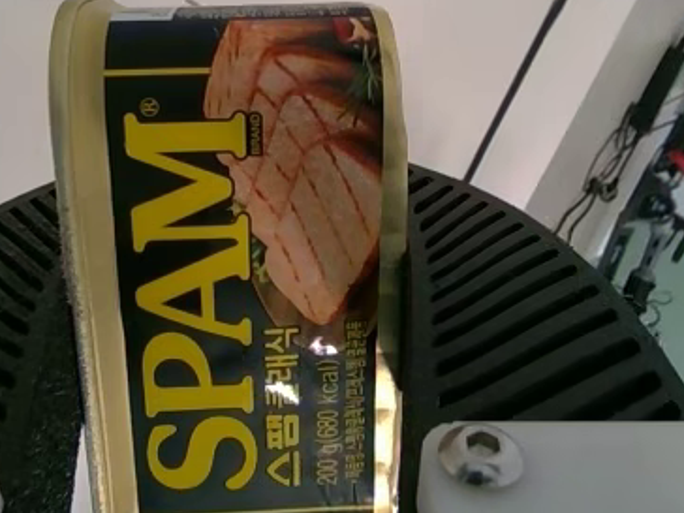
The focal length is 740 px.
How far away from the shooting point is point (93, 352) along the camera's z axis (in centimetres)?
10.3

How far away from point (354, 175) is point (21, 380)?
0.05 meters

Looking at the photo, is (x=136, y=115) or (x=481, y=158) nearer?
(x=136, y=115)

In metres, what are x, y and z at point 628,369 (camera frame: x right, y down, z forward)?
(0.032, 0.012, 0.086)

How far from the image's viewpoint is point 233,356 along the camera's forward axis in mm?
108

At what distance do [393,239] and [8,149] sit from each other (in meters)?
0.17

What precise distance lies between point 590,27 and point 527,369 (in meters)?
0.76

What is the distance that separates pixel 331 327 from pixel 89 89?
0.05m

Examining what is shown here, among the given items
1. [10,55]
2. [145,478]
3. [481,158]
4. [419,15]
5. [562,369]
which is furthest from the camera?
[481,158]

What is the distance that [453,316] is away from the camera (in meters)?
0.10

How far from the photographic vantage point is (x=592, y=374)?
0.292ft

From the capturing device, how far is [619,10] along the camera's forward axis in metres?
0.82

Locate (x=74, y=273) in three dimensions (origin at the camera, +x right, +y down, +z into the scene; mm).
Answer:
(-37, 2, 99)

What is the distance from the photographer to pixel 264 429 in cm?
11.2

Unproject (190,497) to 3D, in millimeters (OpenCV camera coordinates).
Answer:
(-23, 36, 113)

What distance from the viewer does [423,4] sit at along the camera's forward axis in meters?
0.41

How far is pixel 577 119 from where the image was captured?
1012mm

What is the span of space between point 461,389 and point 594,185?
143.4 centimetres

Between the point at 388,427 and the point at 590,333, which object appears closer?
the point at 590,333

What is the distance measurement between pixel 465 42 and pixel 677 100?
1.31m

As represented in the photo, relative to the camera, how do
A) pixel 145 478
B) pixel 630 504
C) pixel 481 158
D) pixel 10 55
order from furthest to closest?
pixel 481 158, pixel 10 55, pixel 145 478, pixel 630 504

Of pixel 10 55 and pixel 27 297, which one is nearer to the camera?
pixel 27 297

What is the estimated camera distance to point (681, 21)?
130.6 cm
